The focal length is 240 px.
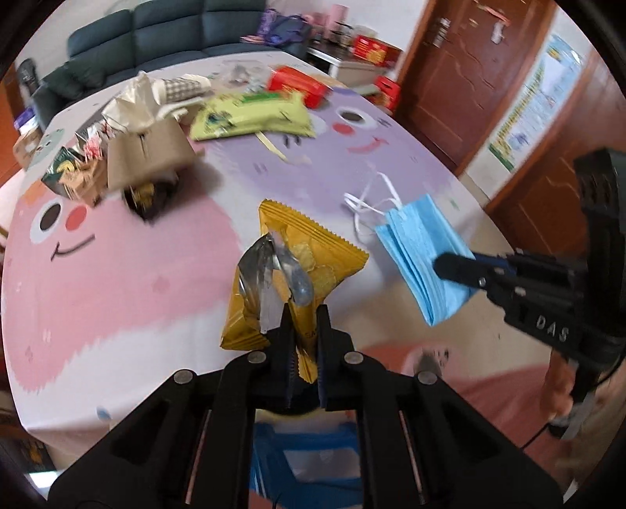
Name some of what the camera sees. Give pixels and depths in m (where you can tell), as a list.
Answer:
- tissue [133,105]: 0.193 m
- mask [422,250]: 0.161 m
- brown paper bag [145,157]: 0.138 m
- red packet [297,83]: 0.310 m
- green bag [250,117]: 0.252 m
- torn yellow snack wrapper [313,250]

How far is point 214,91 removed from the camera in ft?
1.038

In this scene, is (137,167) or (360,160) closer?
(137,167)

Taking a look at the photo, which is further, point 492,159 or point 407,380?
point 492,159

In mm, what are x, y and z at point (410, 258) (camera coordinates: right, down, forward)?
(72, 8, 161)

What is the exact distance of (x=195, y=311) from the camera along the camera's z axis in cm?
14.4

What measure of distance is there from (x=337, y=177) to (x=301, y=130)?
86 mm

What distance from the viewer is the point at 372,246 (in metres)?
0.216

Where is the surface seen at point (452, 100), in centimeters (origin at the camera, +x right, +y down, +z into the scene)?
(125.5, -128.6, 152.5)

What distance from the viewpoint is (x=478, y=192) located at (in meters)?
1.562

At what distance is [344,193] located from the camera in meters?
0.245

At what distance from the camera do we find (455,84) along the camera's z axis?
1421mm

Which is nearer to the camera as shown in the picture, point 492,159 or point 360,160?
point 360,160

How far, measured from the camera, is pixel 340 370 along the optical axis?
0.074m

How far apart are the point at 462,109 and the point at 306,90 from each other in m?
2.011

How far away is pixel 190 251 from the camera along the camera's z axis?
16.5 cm

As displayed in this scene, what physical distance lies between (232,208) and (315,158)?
121 millimetres
